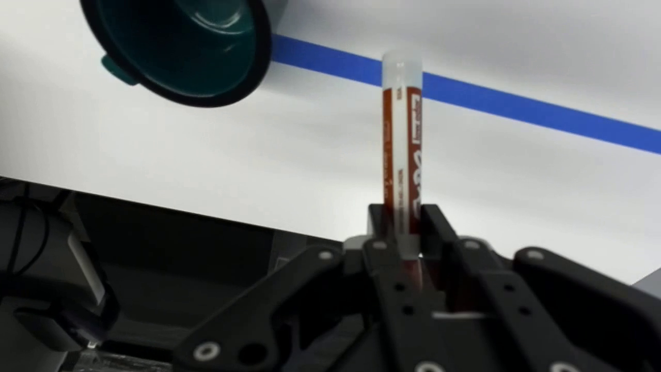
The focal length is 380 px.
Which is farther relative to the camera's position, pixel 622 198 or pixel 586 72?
pixel 622 198

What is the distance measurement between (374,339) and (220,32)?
267mm

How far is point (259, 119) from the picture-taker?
1.207 feet

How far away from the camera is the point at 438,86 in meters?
0.326

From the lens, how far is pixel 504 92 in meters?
0.321

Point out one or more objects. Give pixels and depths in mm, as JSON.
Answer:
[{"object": "mug", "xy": [265, 57], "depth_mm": 219}, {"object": "red marker", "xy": [400, 140], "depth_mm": 159}]

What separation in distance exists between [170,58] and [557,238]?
459mm

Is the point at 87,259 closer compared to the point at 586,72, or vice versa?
the point at 586,72

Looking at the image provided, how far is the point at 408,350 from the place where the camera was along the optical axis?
0.073 meters

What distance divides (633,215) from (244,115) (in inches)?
17.04

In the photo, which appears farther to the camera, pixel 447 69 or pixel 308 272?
pixel 447 69

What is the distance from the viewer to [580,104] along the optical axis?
32.4cm

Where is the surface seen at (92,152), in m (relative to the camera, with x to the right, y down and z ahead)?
(-0.267, -0.039, 0.421)

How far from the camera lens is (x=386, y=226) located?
0.477ft

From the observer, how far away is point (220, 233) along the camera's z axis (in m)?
0.782

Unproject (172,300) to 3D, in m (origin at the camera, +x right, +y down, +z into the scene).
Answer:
(-0.437, 0.307, 1.031)

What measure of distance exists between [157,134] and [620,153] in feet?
1.499

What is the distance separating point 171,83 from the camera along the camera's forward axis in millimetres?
237
